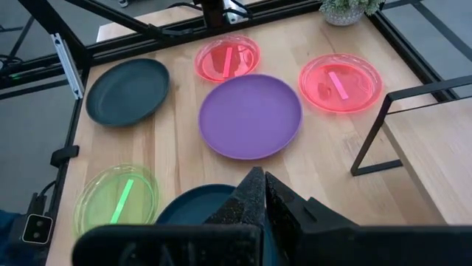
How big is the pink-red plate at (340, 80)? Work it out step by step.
Physical span ≈ 15.9 cm
Edges: (299, 83), (382, 83)
Span in the image = 382 - 299 = 83 px
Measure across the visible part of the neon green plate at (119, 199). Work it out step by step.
Physical span ≈ 15.6 cm
Edges: (76, 204), (158, 190)
Span in the image = √((158 - 76)² + (204 - 190)²) = 83 px
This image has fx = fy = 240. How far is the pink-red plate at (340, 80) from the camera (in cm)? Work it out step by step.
Distance = focal length × physical span / span in the image = 240 × 15.9 / 83 = 46.0 cm
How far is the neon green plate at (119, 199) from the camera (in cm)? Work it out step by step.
Distance = focal length × physical span / span in the image = 240 × 15.6 / 83 = 45.1 cm
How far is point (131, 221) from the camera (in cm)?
39.9
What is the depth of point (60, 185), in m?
0.46
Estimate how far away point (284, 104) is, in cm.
46.0
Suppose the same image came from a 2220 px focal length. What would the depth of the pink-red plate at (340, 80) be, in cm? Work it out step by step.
Distance = focal length × physical span / span in the image = 2220 × 15.9 / 83 = 425.3 cm
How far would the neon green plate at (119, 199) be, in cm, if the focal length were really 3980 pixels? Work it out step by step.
Distance = focal length × physical span / span in the image = 3980 × 15.6 / 83 = 748.0 cm
